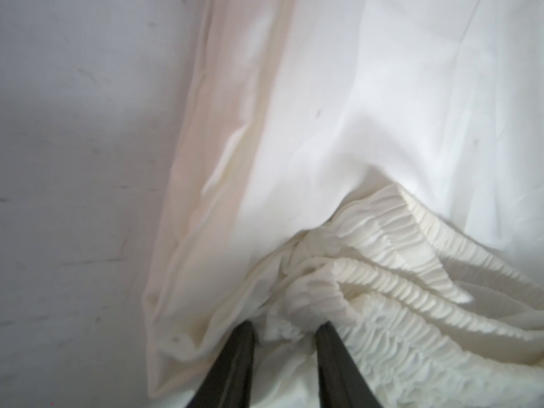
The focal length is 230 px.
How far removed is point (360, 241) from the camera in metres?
0.097

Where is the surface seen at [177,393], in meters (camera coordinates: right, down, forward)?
(-0.034, 0.064, 0.086)

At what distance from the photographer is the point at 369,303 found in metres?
0.092

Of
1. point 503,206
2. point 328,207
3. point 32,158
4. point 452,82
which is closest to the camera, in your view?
point 32,158

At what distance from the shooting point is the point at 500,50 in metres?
0.130

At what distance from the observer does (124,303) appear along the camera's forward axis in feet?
0.264

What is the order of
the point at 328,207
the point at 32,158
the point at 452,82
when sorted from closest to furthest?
the point at 32,158 < the point at 328,207 < the point at 452,82

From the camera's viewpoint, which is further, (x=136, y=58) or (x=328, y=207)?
(x=328, y=207)

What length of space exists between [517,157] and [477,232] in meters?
0.065

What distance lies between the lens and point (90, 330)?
78 mm

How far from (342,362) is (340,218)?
4.8 centimetres

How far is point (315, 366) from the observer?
8.4cm

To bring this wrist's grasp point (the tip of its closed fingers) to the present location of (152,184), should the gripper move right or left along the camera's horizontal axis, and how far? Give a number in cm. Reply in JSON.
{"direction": "left", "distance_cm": 4.5}

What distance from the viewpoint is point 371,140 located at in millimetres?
96

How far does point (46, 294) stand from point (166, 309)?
34 millimetres

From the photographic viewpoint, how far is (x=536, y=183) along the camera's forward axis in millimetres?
166

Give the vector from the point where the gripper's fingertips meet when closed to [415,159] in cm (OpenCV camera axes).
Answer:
(6.5, -6.9, 1.2)

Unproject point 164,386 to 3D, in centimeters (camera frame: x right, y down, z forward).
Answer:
(-3.8, 6.1, 8.5)

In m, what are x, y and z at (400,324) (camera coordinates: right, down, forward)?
(0.056, 0.049, 0.097)

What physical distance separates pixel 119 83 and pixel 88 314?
0.069m

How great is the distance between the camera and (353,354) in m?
0.092

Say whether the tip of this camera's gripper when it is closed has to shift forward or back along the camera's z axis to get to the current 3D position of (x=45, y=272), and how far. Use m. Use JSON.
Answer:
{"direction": "back", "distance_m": 0.024}

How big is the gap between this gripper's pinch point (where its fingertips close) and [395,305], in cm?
4.9

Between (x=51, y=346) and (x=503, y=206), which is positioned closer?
(x=51, y=346)

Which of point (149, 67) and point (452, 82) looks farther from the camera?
point (452, 82)

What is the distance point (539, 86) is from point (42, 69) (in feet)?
0.884

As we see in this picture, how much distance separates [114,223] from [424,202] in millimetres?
136
